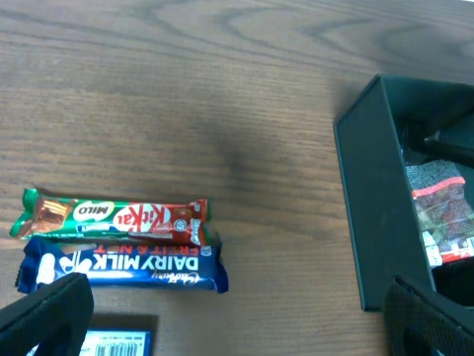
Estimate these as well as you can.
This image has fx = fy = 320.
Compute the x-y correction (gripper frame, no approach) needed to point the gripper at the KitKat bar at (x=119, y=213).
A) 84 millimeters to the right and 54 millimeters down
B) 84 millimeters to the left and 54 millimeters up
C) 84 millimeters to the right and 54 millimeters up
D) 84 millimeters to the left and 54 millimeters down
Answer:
D) 84 millimeters to the left and 54 millimeters down
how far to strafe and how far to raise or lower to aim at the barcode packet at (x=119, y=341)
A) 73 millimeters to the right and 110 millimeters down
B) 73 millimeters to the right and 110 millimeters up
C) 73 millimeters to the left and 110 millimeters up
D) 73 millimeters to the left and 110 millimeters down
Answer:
D) 73 millimeters to the left and 110 millimeters down
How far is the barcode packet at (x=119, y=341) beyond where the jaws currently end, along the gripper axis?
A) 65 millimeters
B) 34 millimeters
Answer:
A) 65 millimeters
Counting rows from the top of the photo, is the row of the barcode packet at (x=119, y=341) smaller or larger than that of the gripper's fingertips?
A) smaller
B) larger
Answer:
B) larger
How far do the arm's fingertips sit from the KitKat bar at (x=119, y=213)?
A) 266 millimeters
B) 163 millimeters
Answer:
B) 163 millimeters
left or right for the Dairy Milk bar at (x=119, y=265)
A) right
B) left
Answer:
B) left
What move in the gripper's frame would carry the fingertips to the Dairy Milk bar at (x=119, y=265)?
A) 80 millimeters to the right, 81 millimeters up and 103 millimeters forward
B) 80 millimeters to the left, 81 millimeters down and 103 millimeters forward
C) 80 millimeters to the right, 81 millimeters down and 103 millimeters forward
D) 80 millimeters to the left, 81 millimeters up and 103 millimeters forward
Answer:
B) 80 millimeters to the left, 81 millimeters down and 103 millimeters forward
